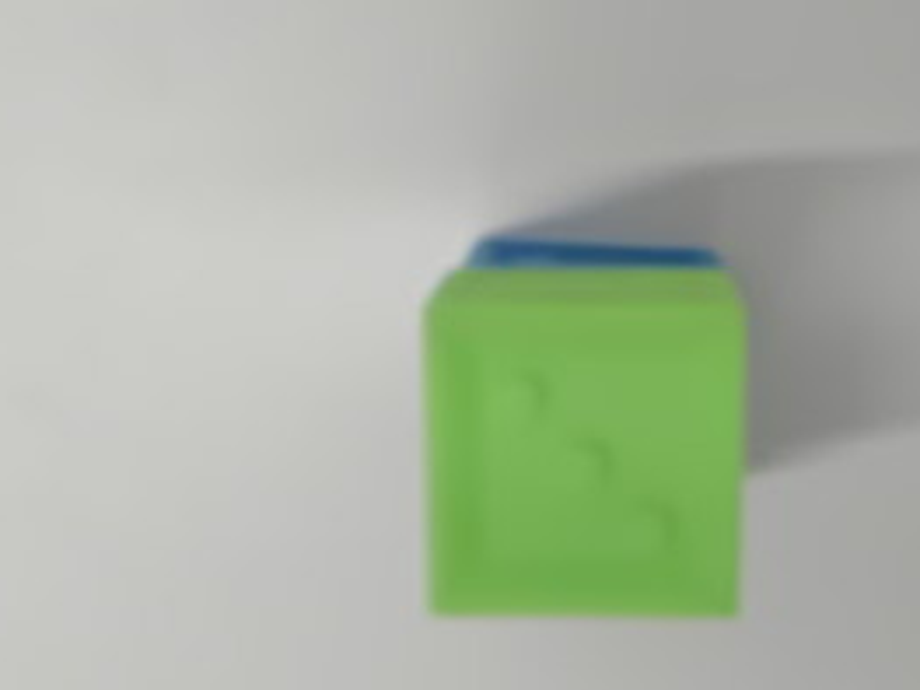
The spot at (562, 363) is 4 inches above the table.
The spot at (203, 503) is 0 inches above the table.
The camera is 16 inches above the table.
